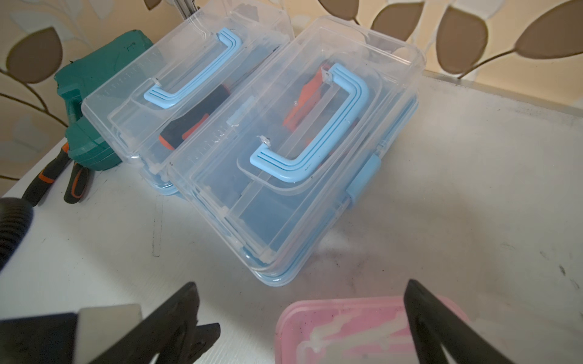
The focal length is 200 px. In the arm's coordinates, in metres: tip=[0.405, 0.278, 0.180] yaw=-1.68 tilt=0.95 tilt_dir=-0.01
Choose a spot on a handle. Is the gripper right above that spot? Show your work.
Handle: pixel (292, 171)
Going straight down, the gripper lands at: (313, 295)
Offset right in the picture ≈ -0.007 m
Offset up in the picture ≈ 0.086 m
Picture right, in the arm's axes = (cos(yaw), sin(yaw)) = (cos(-1.68), sin(-1.68)) = (-0.109, -0.994)
Picture up, in the arm's axes = (-sin(yaw), cos(yaw)) = (0.994, -0.109)
Move = offset right × picture right + offset up × picture up = -0.007 × (-0.109, -0.994) + 0.086 × (0.994, -0.109) = (0.086, -0.002) m
Target = tip + move = (0.405, 0.278) + (0.086, -0.002) = (0.491, 0.276) m
Distance to move = √(0.086² + (-0.002)²) = 0.086 m
Lined up (within 0.02 m)? 0.086 ≥ 0.02, so no
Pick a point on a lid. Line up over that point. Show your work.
Lid: pixel (266, 167)
Going straight down, the gripper lands at: (313, 295)
Offset right in the picture ≈ -0.031 m
Offset up in the picture ≈ 0.091 m
Picture right, in the arm's axes = (cos(yaw), sin(yaw)) = (cos(-1.68), sin(-1.68)) = (-0.109, -0.994)
Picture up, in the arm's axes = (-sin(yaw), cos(yaw)) = (0.994, -0.109)
Move = offset right × picture right + offset up × picture up = -0.031 × (-0.109, -0.994) + 0.091 × (0.994, -0.109) = (0.094, 0.021) m
Target = tip + move = (0.405, 0.278) + (0.094, 0.021) = (0.499, 0.299) m
Distance to move = √(0.094² + 0.021²) = 0.096 m
Already lined up (within 0.02 m)? 0.096 ≥ 0.02, so no
